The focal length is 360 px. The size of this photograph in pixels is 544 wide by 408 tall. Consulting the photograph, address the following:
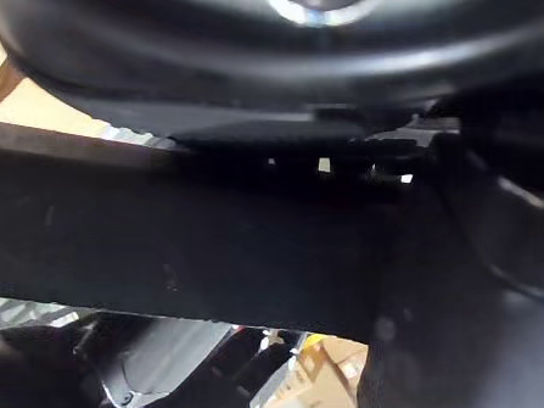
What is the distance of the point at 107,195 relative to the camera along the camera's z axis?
83 mm

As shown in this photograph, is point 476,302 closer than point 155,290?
Yes

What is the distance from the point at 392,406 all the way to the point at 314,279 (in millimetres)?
29

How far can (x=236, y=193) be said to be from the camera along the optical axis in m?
0.080

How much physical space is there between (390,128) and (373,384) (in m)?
0.053

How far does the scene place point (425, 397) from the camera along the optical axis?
59 millimetres

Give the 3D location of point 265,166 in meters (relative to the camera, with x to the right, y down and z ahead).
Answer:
(-0.001, -0.008, 0.084)

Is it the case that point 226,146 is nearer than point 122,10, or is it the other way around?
point 122,10

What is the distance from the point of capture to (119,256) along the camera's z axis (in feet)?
0.275

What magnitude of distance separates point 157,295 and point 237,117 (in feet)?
0.147

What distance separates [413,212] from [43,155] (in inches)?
3.03

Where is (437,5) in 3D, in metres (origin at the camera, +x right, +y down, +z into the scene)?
(0.020, -0.024, 0.044)

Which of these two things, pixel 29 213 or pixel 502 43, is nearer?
pixel 502 43

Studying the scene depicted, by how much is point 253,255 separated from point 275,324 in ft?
0.054

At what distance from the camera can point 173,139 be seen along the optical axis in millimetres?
79

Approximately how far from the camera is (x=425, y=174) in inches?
2.29

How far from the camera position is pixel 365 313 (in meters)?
0.077

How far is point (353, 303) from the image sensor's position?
0.077 m

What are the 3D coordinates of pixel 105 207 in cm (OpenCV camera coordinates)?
(-3.5, 0.1, 8.3)

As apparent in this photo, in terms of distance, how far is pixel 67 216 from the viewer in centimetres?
8.4

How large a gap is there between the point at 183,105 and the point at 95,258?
0.044m
